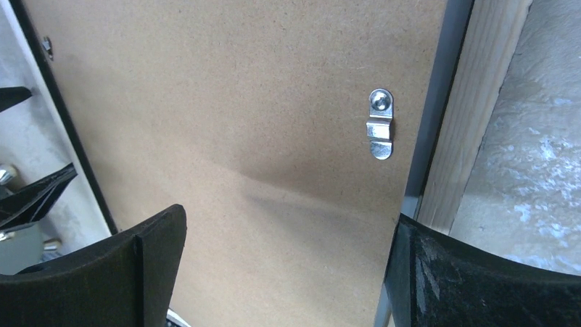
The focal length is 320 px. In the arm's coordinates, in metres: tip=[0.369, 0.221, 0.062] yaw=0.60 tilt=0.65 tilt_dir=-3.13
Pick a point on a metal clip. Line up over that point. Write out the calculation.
Metal clip: at (379, 100)
Going straight down, the gripper lands at: (304, 185)
Offset right in the image ≈ 0.033 m
Offset up in the image ≈ 0.053 m
Image right, in the arm's axes = (cos(yaw), sin(yaw)) = (cos(0.60), sin(0.60)) = (0.825, 0.565)
Image up, in the arm's axes = (-sin(yaw), cos(yaw)) = (-0.565, 0.825)
Move = offset right × image right + offset up × image up = 0.033 × (0.825, 0.565) + 0.053 × (-0.565, 0.825) = (-0.003, 0.062) m
Goal = tip + move = (0.369, 0.221) + (-0.003, 0.062) = (0.366, 0.283) m
Distance to move = √((-0.003)² + 0.062²) = 0.062 m
Lined up already (within 0.02 m)? 0.062 ≥ 0.02, so no
